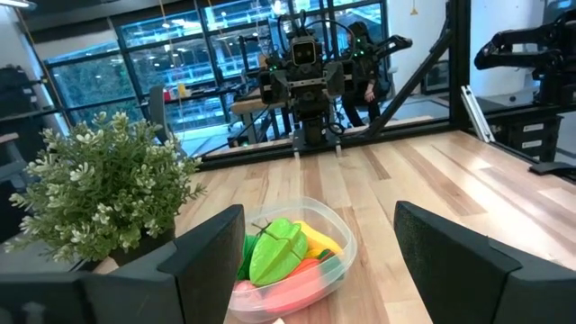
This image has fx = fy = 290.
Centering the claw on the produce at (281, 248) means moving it 1 inch left and 5 inches down.
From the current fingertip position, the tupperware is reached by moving 1 inch left, 7 inches down and 5 inches forward.
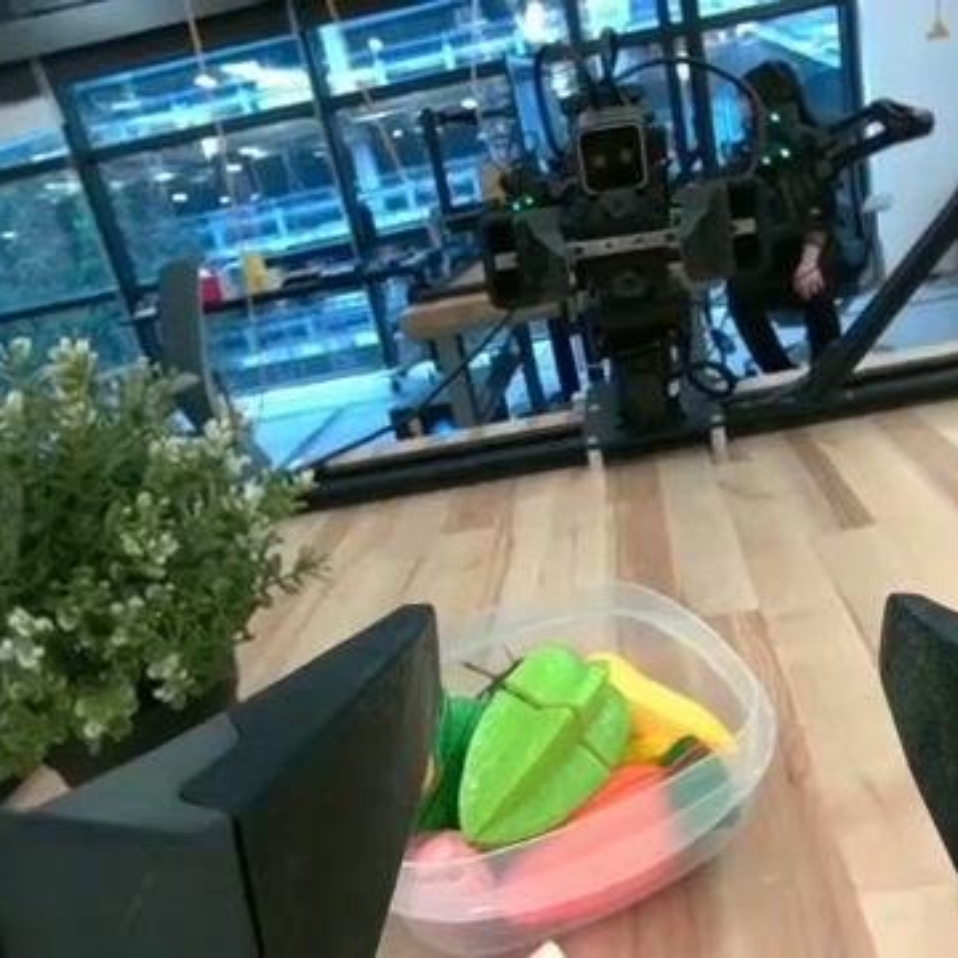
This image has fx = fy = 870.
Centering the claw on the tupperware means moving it 1 inch left and 7 inches down.
